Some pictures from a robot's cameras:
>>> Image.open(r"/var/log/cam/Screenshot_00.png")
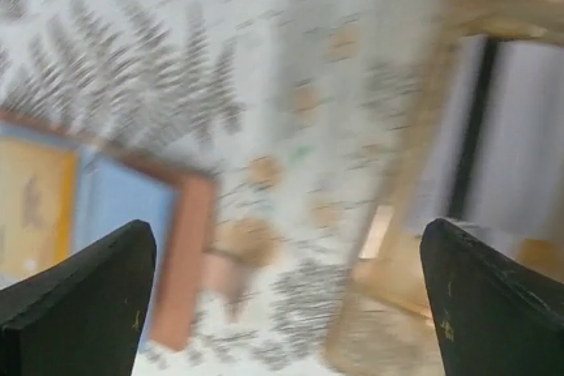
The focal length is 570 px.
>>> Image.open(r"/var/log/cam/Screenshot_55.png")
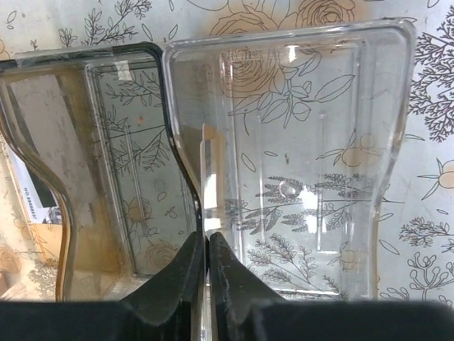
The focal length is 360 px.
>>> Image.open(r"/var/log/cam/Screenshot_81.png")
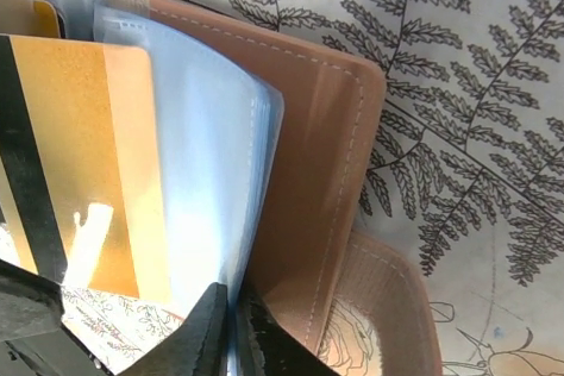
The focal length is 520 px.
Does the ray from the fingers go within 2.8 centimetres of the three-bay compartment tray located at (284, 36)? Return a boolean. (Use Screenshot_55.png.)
false

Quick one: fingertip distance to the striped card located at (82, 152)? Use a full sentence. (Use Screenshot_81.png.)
Measured from the fingertips, the striped card located at (82, 152) is 5.7 centimetres away.

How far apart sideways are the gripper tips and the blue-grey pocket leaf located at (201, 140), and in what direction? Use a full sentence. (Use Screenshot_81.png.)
The lateral move that lines the hand up with the blue-grey pocket leaf located at (201, 140) is 0.7 centimetres left.

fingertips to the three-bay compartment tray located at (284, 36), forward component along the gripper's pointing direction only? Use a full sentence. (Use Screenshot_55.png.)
The forward offset of the three-bay compartment tray located at (284, 36) from the gripper's fingertips along the tool axis is 8.2 centimetres.

